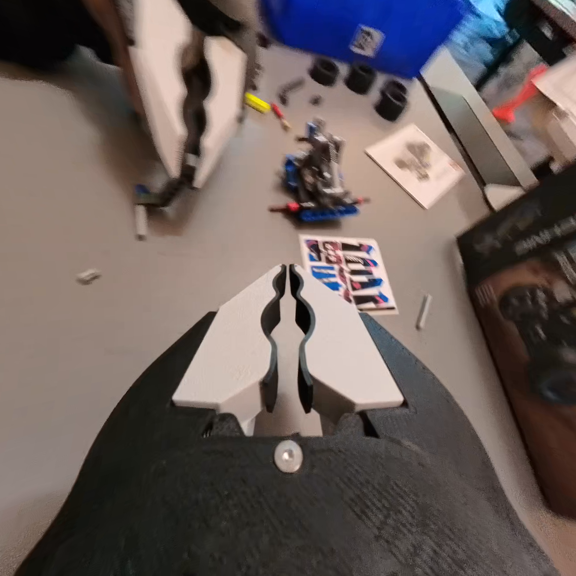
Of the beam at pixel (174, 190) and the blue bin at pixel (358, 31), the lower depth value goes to the beam.
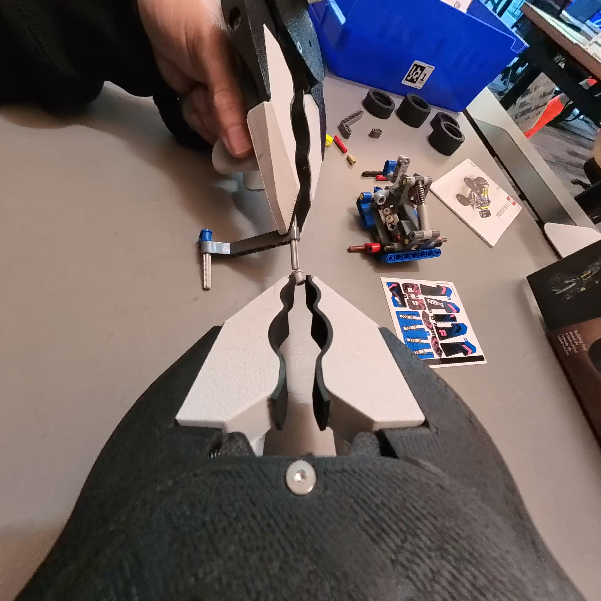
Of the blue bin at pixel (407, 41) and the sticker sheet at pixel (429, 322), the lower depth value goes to the sticker sheet.
